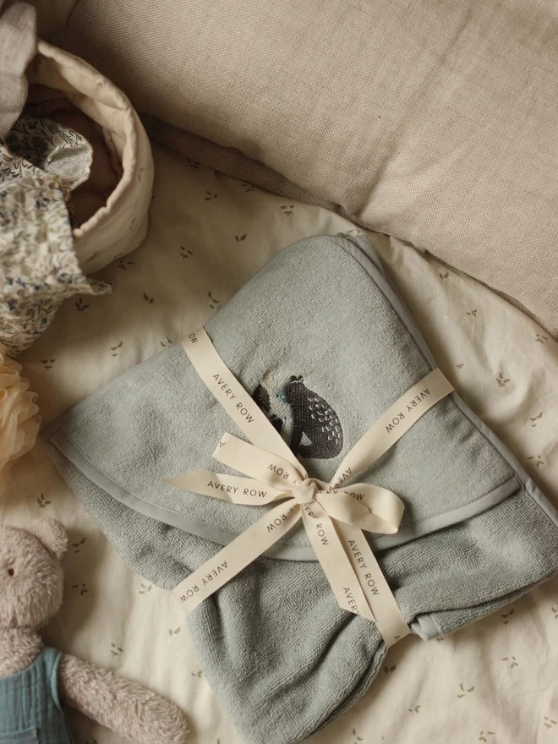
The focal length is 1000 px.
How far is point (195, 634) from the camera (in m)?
0.765
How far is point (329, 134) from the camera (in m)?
0.756
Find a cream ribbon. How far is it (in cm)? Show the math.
Pixel: (304, 495)
Edges: (183, 343), (408, 630)
Apparent size = sqrt((408 - 183)^2 + (630 - 343)^2) = 365 px
Physical size ≈ 28.0 cm
Depth = focal length * physical size / apparent size = 1000 * 28.0 / 365 = 76.7 cm
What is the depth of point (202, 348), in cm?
79.2
